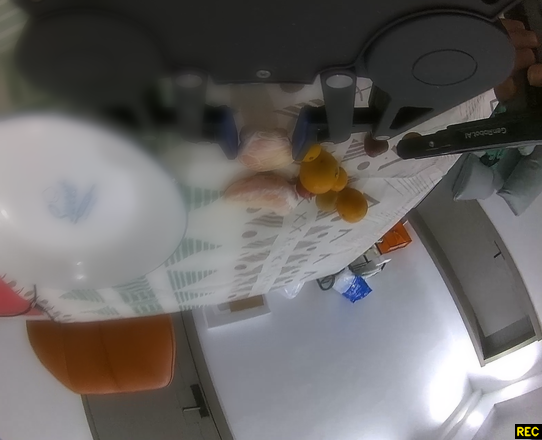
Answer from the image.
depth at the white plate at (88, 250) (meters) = 0.20
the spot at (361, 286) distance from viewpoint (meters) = 1.81
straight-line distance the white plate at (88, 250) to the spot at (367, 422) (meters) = 2.07
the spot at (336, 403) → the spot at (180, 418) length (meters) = 1.04
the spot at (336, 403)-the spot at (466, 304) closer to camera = spot at (336, 403)
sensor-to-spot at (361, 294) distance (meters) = 1.83
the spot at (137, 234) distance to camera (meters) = 0.21
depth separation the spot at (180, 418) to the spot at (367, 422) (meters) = 0.24
